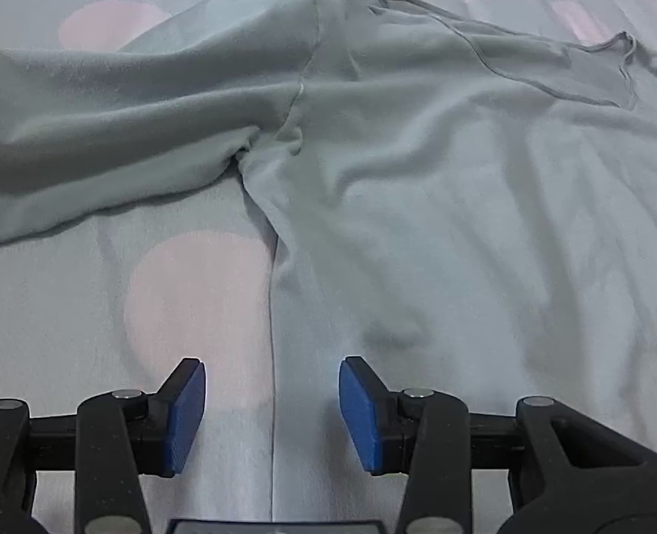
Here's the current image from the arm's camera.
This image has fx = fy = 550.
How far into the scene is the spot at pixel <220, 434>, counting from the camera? 17.2 cm
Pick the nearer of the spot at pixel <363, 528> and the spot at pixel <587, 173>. the spot at pixel <363, 528>
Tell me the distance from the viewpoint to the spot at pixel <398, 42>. 29.8 cm
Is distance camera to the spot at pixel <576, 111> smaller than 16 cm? no
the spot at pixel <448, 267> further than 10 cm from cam yes
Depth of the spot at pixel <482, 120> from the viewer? 29.4 cm
